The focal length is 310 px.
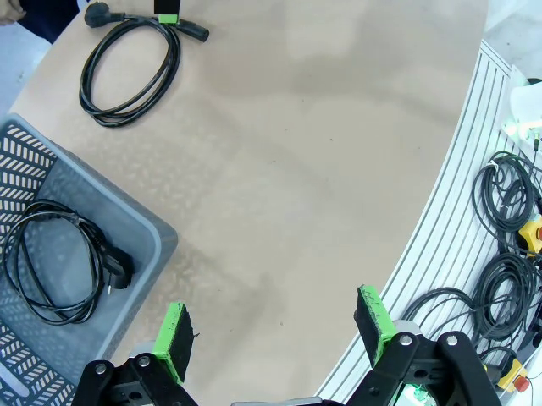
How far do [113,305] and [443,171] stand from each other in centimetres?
61.5

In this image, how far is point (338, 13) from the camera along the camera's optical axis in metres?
0.39

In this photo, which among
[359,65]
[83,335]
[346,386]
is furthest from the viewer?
[346,386]

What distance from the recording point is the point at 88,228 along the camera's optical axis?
0.31m

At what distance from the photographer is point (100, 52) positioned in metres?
0.34

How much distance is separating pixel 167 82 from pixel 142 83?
0.04 meters

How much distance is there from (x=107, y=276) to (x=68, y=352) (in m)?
0.14

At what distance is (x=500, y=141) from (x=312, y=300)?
605 millimetres

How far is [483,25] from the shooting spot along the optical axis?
1.390 feet

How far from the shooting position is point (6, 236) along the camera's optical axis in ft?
0.97

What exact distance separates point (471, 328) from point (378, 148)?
1.601 ft

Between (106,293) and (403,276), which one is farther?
(403,276)

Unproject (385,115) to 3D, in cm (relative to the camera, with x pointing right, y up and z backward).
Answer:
(15.7, 12.6, -38.6)

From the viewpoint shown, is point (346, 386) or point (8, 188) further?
point (346, 386)

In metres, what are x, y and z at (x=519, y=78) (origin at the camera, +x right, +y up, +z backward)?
(0.685, 0.356, -0.586)

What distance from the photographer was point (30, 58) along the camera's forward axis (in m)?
1.09

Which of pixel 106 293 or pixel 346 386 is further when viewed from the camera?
pixel 346 386

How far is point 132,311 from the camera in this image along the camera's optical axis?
0.25 m

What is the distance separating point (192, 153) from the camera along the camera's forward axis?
0.36m

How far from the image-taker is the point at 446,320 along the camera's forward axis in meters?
0.54

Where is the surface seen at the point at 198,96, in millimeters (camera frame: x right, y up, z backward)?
(-90, 139, -359)

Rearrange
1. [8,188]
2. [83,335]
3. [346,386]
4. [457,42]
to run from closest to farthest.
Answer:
[8,188] < [83,335] < [457,42] < [346,386]

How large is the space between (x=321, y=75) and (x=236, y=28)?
0.13 meters
